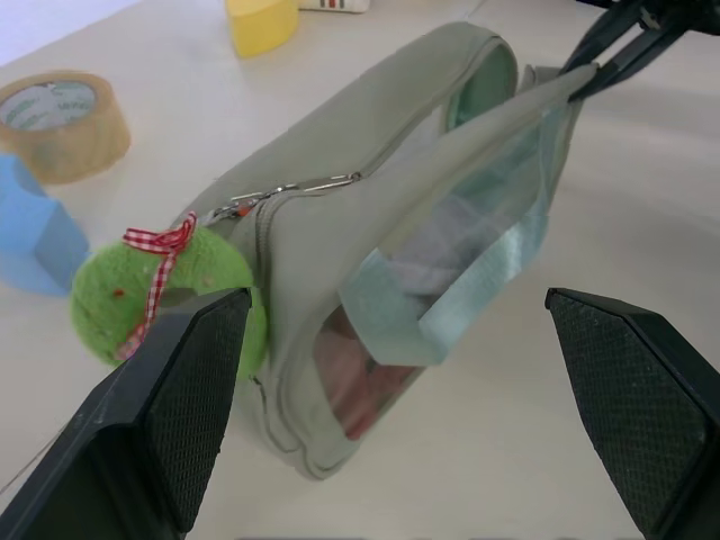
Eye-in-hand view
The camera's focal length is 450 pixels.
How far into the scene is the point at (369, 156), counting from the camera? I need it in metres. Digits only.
0.208
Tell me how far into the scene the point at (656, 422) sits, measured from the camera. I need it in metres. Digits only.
0.066
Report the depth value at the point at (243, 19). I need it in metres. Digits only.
0.486
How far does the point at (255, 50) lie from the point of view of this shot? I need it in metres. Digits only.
0.514
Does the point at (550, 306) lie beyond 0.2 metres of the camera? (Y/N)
N
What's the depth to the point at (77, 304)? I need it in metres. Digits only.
0.148
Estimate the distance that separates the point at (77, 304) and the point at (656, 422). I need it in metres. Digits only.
0.163
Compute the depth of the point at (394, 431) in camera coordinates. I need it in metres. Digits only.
0.259
